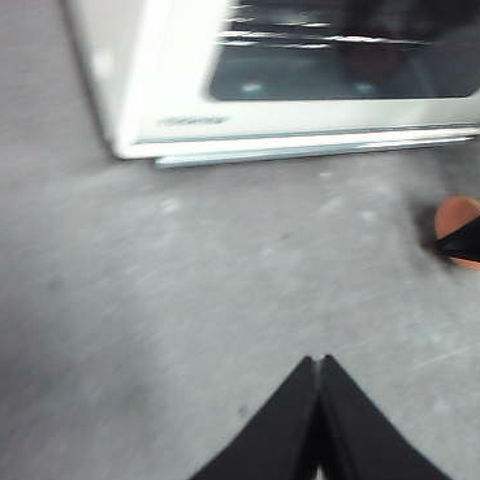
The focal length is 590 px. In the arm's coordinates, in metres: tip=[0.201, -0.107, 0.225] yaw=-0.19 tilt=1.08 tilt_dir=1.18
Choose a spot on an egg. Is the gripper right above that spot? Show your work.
Egg: at (462, 220)
Spot straight below the gripper: below the picture
Gap right in the picture ~ 0.177 m
Gap up in the picture ~ 0.231 m
Picture right, in the arm's axes = (cos(yaw), sin(yaw)) = (cos(-0.19), sin(-0.19)) = (0.982, -0.189)
Picture up, in the arm's axes = (-sin(yaw), cos(yaw)) = (0.189, 0.982)
Move = gap right * picture right + gap up * picture up = 0.177 * (0.982, -0.189) + 0.231 * (0.189, 0.982) = (0.217, 0.193) m
Target = tip + move = (0.201, -0.107) + (0.217, 0.193) = (0.418, 0.086) m
Distance to move = sqrt(0.217**2 + 0.193**2) = 0.290 m
Lined up (within 0.02 m)? 0.290 >= 0.02, so no
